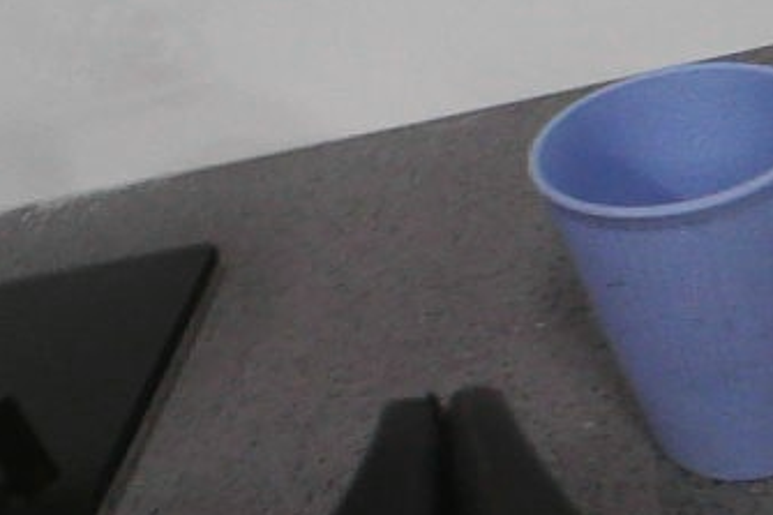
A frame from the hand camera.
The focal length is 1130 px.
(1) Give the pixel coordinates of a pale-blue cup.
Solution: (700, 266)
